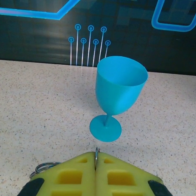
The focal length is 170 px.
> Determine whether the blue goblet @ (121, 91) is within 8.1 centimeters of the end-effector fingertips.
No.
